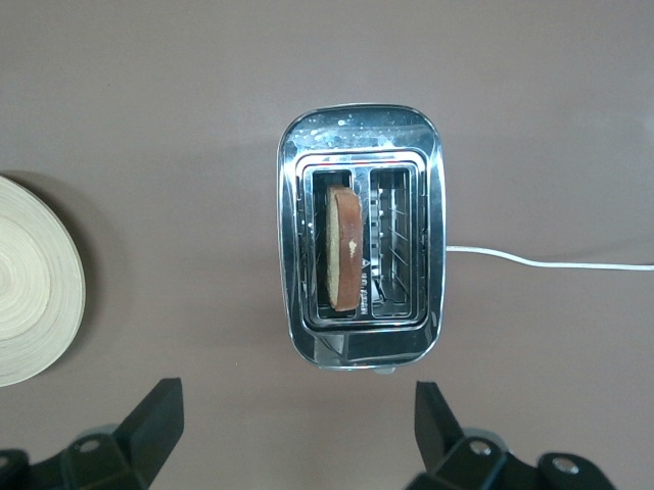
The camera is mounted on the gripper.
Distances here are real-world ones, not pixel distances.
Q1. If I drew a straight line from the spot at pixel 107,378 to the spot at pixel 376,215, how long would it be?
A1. Close to 477 mm.

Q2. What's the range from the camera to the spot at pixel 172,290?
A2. Around 558 mm.

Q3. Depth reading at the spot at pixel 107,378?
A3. Depth: 577 mm.

